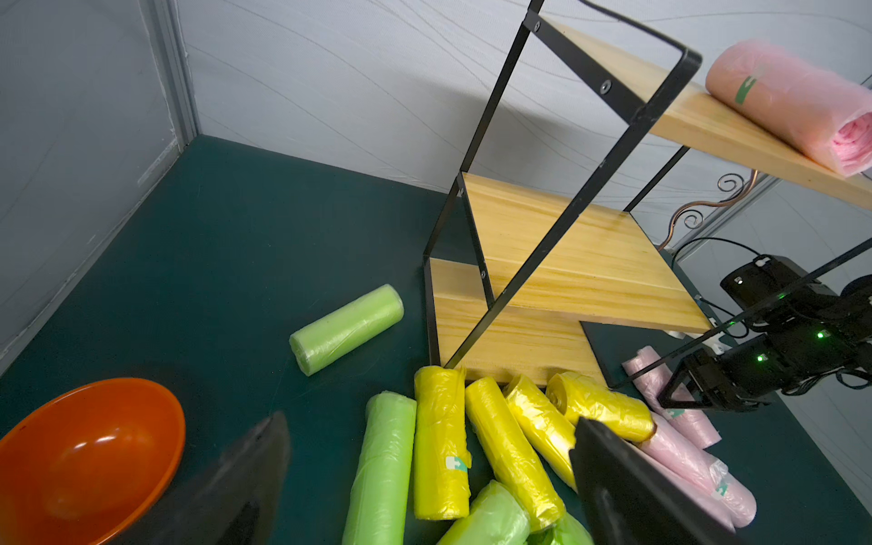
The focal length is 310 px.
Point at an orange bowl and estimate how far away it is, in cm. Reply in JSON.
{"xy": [92, 455], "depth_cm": 24.6}
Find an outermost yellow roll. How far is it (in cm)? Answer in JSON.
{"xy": [513, 458], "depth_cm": 31.6}
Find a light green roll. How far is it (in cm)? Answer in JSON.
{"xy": [352, 324], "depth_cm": 36.6}
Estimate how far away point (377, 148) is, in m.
0.62
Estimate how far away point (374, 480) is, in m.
0.28
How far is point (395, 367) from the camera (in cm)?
39.1
